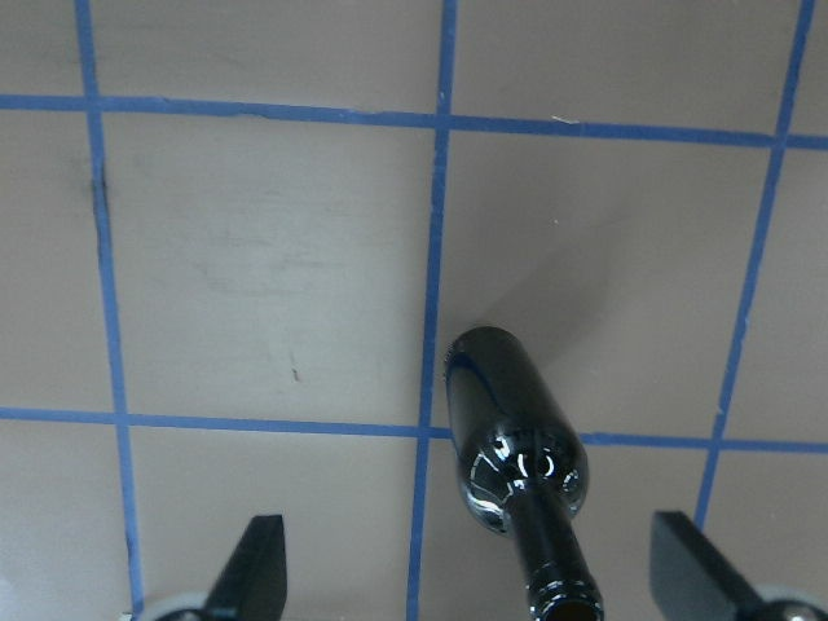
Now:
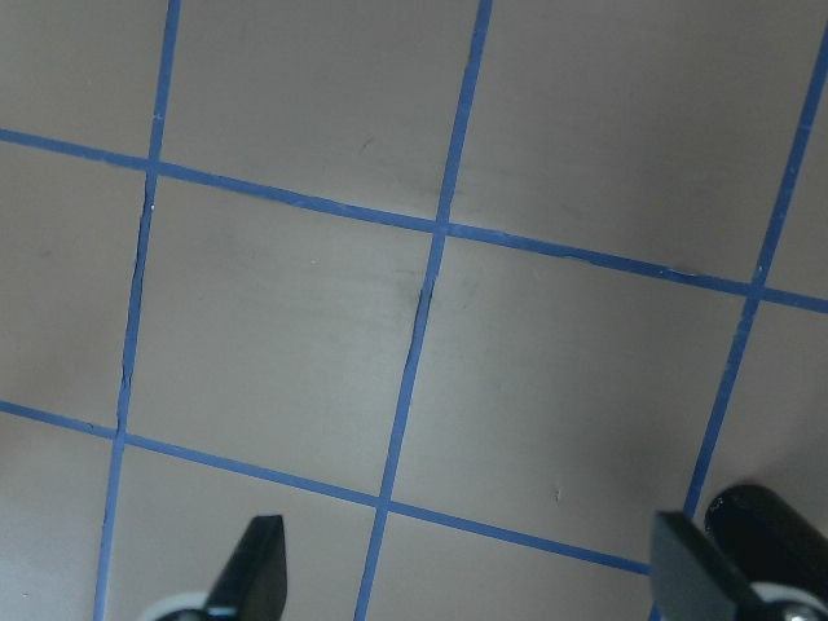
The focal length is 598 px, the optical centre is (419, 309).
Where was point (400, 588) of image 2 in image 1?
[164, 499]
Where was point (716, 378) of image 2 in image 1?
[424, 222]
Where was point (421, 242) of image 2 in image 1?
[75, 124]
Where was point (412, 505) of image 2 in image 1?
[151, 414]
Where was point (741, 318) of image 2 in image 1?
[436, 153]
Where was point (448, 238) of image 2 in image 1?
[104, 115]
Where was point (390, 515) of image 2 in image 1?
[132, 429]
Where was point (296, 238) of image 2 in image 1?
out of view
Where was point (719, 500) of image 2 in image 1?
[452, 346]
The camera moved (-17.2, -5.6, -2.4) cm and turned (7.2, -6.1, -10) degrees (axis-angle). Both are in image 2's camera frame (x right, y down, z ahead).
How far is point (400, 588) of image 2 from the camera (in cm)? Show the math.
In image 1: (164, 499)
Lens distortion: small
Without the rotation = (164, 499) rotated by (-7.2, 6.1, 10) degrees = (192, 532)
Parallax in x = 192 - 400 = -208 px
Pixels from centre = 192 - 419 = -227 px
Depth = (focal length * move right - pixels from centre * move ahead) / parallax = (598 * (-17.2) - (-227) * (-2.4)) / (-208) = (-10285.6 - 544.8) / (-208) = -10830.4 / (-208) = 52.1 cm
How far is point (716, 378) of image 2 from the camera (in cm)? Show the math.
In image 1: (424, 222)
Lens distortion: small
Without the rotation = (424, 222) rotated by (-7.2, 6.1, 10) degrees = (496, 305)
Parallax in x = 496 - 716 = -220 px
Pixels from centre = 496 - 419 = 77 px
Depth = (focal length * move right - pixels from centre * move ahead) / parallax = (598 * (-17.2) - 77 * (-2.4)) / (-220) = (-10285.6 - (-184.8)) / (-220) = -10100.8 / (-220) = 45.9 cm
